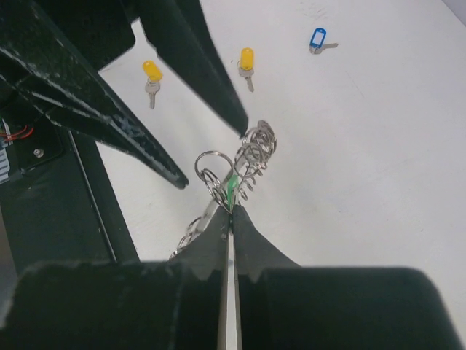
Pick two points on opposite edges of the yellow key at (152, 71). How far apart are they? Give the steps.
Actual span: about 4.3 cm
Endpoints: (146, 61), (158, 81)
Span in pixels = sqrt((158 - 146)^2 + (81 - 61)^2) = 23 px
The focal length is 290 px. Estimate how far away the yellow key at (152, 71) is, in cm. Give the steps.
Distance from the camera = focal length * actual span / span in pixels = 290 * 4.3 / 23 = 54.2 cm
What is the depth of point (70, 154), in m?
0.456
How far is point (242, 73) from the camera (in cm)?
50.0
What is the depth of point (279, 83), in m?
0.496
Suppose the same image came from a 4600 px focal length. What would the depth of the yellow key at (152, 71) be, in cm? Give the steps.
Distance from the camera = focal length * actual span / span in pixels = 4600 * 4.3 / 23 = 860.0 cm
